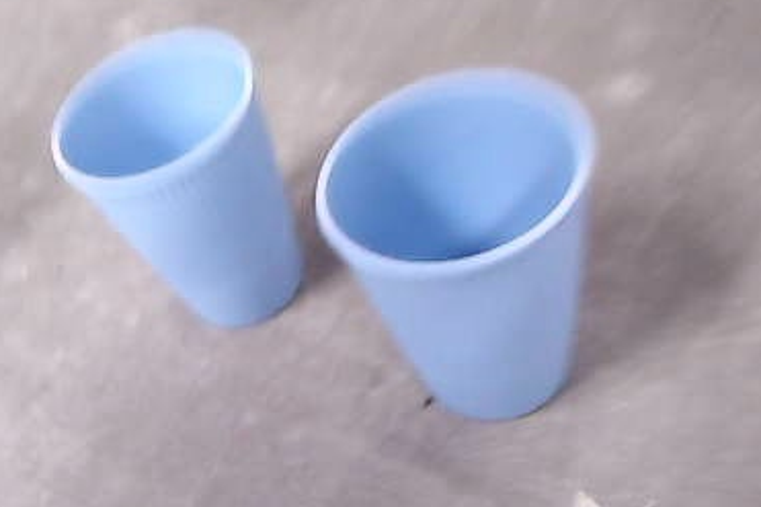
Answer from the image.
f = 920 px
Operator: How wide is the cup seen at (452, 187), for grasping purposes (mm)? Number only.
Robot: 78
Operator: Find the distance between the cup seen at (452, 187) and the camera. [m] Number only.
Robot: 0.328
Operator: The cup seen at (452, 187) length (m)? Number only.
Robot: 0.112
